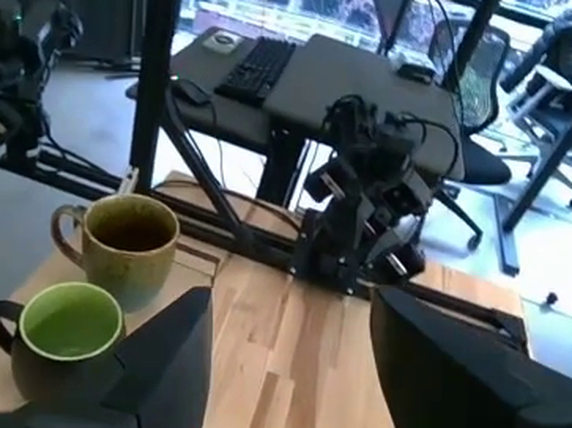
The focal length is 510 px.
(1) For a narrow frame that holds only half the photo, left or right, which half should go in so the handle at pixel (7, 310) is excluded?
Solution: right
(2) If the cup is the target, which direction of camera turn would correct the aim, left or right?
Solution: left
(3) From the camera's view, to which side is the cup displaced from the gripper, left or right?
Solution: left
(4) On which side should I place a label so it stays clear of the handle, left or right?
Solution: right
